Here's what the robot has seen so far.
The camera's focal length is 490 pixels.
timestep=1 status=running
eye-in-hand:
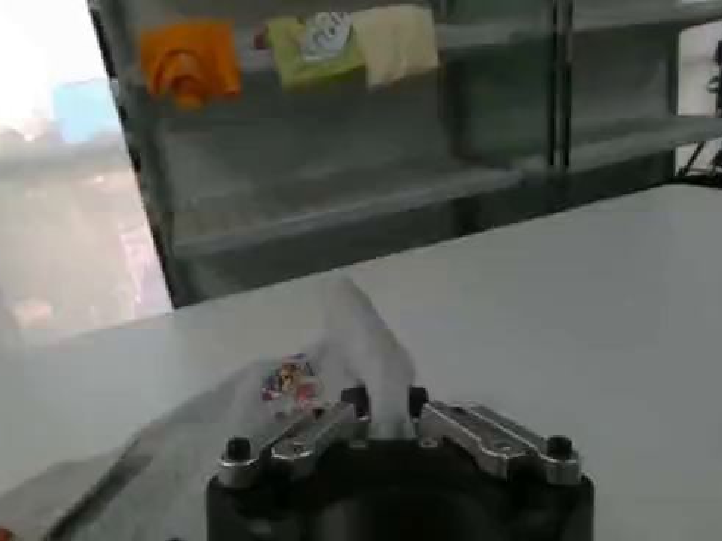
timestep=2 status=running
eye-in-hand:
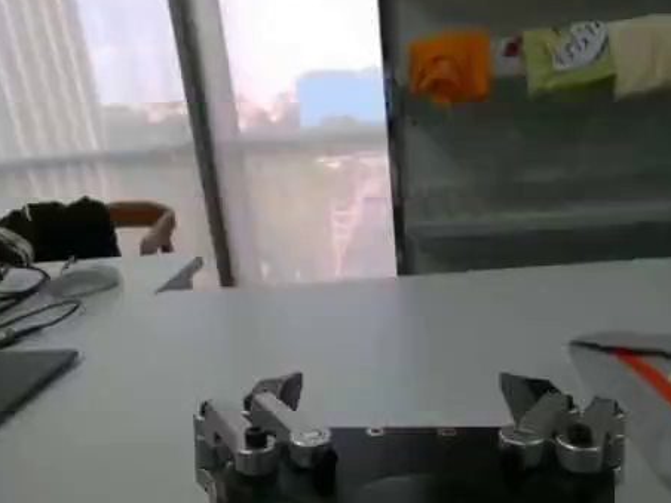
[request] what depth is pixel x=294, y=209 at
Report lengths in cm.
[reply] Approx. 186.9 cm.
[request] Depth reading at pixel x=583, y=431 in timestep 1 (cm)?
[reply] Approx. 29.7 cm.
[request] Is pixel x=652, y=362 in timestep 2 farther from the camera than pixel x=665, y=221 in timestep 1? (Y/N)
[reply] N.
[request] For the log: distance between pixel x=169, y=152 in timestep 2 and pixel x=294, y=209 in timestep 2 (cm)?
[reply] Approx. 51.8 cm.
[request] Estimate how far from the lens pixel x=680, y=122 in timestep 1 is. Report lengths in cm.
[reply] Approx. 170.8 cm.
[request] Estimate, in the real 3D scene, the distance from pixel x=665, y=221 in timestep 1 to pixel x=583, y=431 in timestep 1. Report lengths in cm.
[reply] Approx. 45.5 cm.
